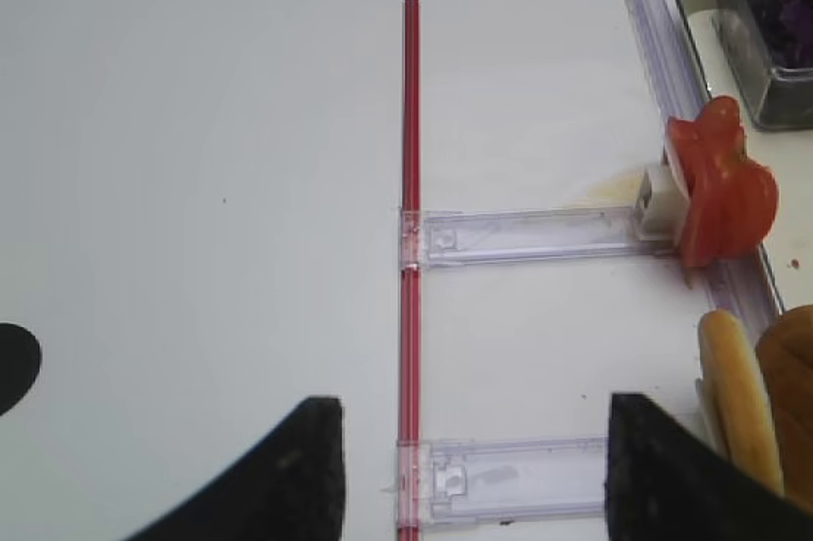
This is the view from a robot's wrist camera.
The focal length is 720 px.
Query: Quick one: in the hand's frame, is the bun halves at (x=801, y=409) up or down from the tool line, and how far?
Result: Down by 3.3 in.
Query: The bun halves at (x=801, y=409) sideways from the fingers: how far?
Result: Right by 5.2 in.
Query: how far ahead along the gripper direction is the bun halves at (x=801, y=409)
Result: 5.7 in.
